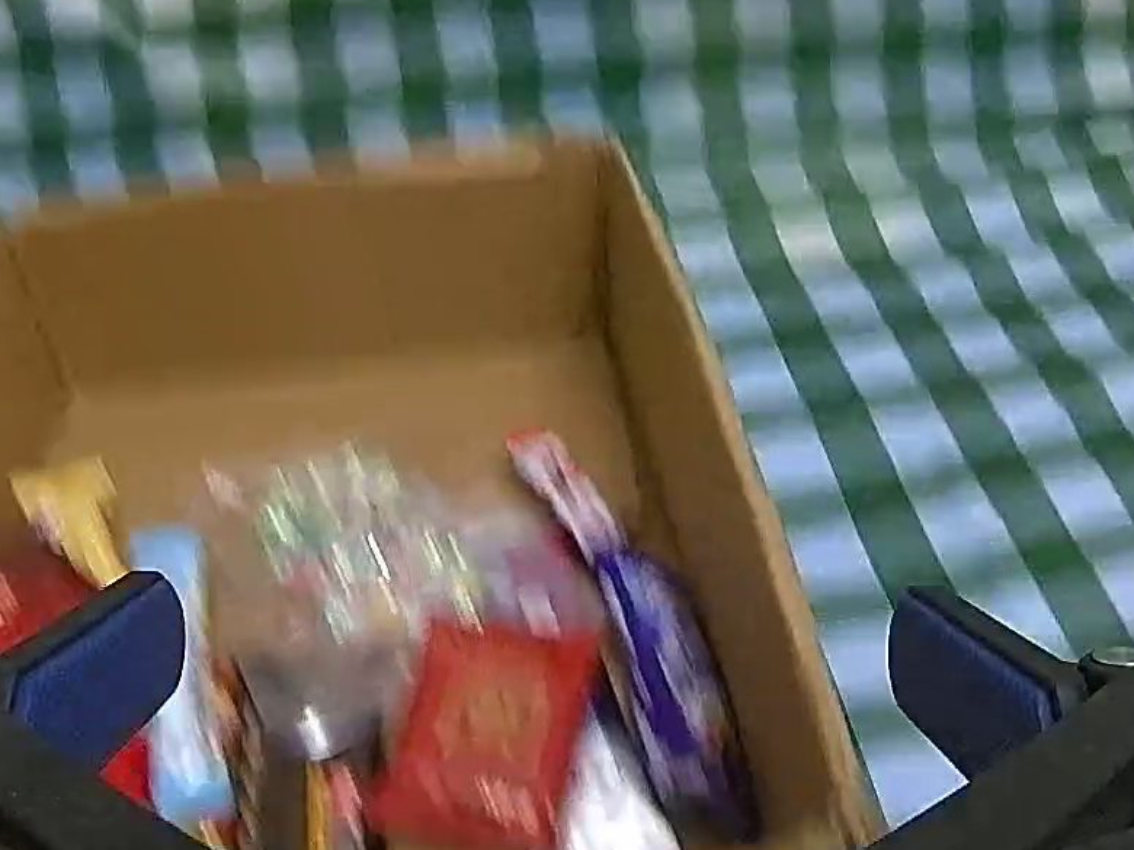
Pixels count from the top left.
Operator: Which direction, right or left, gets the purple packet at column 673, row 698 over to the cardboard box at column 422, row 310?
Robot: left
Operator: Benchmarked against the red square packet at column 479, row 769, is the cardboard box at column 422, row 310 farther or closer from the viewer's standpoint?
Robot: farther
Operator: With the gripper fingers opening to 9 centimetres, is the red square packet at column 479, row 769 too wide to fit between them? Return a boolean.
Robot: false
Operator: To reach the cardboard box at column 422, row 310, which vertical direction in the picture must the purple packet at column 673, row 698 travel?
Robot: up
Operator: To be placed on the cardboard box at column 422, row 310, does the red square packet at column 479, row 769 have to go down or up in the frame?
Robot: up
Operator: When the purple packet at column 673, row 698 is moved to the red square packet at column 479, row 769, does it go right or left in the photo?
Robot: left
